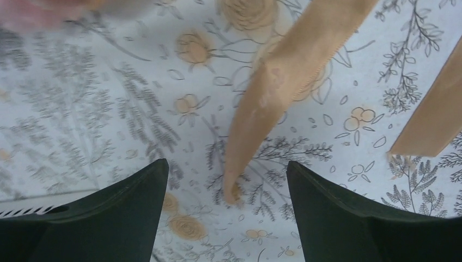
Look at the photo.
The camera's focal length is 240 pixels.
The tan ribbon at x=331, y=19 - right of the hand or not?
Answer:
Yes
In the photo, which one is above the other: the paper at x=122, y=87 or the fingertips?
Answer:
The paper at x=122, y=87
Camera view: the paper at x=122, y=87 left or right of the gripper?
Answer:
Left
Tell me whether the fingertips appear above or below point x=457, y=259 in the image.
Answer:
Above
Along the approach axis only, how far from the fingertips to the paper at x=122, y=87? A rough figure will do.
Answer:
42 mm
